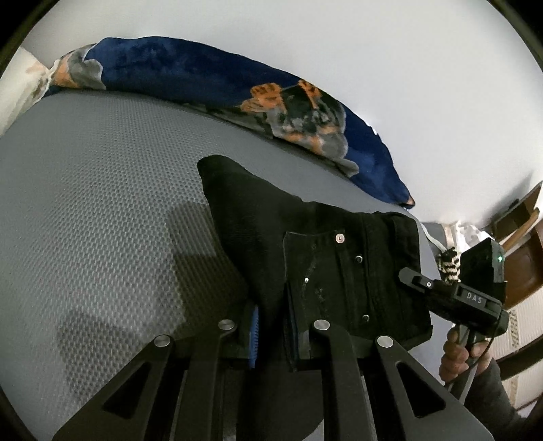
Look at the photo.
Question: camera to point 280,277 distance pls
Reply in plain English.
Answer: It's roughly 4.8 inches from the lens.

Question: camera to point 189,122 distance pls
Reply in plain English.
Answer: It's roughly 10.5 inches from the lens.

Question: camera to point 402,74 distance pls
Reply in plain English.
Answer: It's roughly 11.7 inches from the lens.

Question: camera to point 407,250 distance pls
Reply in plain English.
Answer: It's roughly 7.6 inches from the lens.

